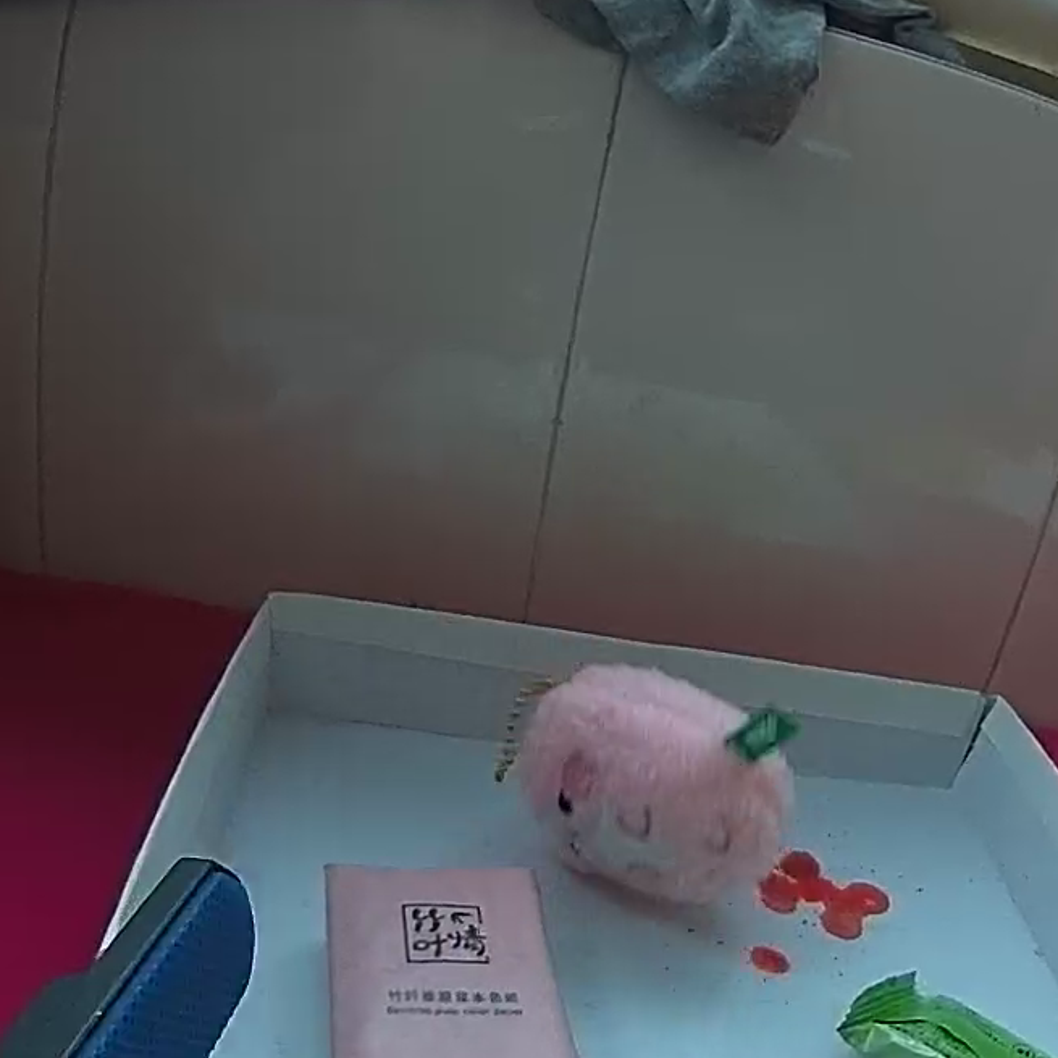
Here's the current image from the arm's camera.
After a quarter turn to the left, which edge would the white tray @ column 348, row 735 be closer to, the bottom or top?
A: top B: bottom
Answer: B
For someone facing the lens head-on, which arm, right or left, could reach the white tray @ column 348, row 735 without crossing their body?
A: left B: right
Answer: B
